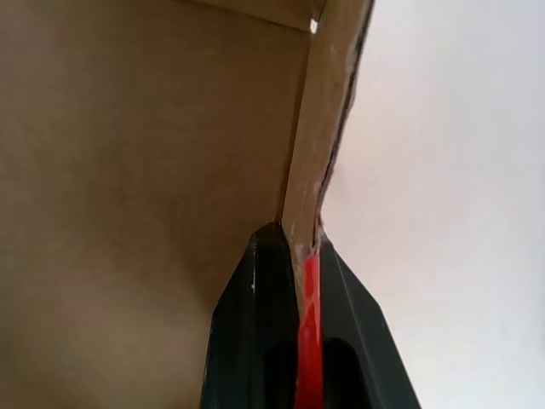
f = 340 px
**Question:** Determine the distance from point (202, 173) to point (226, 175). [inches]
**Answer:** 0.3 inches

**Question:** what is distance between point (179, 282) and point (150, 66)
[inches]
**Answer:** 2.7 inches

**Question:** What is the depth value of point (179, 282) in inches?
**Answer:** 4.1 inches

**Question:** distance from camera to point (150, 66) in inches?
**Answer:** 4.1 inches

